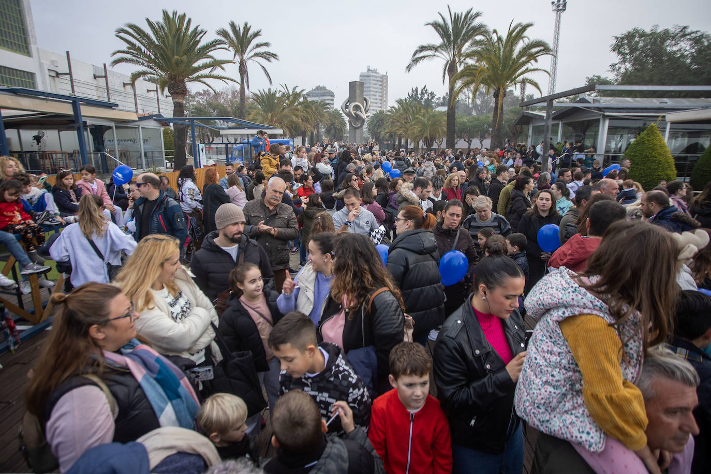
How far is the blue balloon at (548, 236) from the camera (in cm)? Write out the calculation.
Opposite edges: (548, 223), (548, 253)
Physical size: about 34.7 cm
Size in the image = 253 - 223 = 30 px
Focal length: about 360 px
Distance from the camera = focal length * physical size / size in the image = 360 * 34.7 / 30 = 416.4 cm
